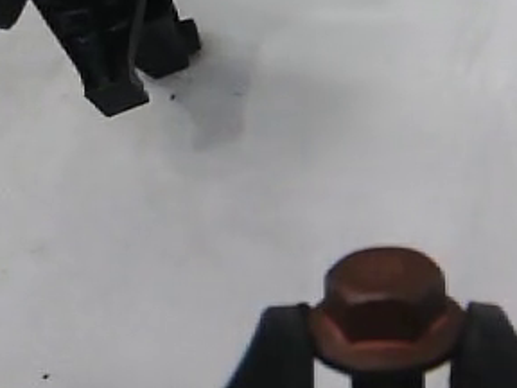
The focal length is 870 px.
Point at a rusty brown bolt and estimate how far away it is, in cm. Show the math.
Location: (386, 317)
Edges: (313, 310), (462, 310)
Apparent size = 462 - 313 = 149 px
True size: about 1.8 cm
Distance = focal length * true size / apparent size = 870 * 1.8 / 149 = 10.5 cm
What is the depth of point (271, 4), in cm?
50.5
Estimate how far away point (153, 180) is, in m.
0.434
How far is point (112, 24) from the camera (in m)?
0.353
